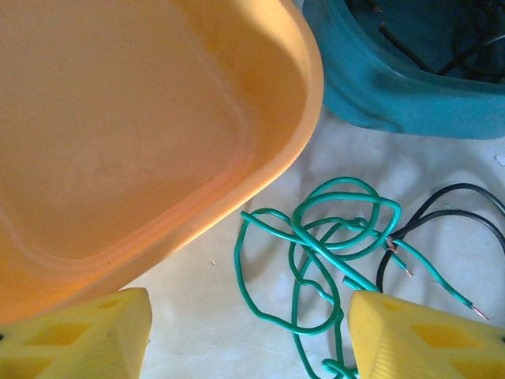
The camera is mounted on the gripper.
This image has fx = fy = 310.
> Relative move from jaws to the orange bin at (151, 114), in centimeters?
5.2 left, 3.7 up and 9.5 forward
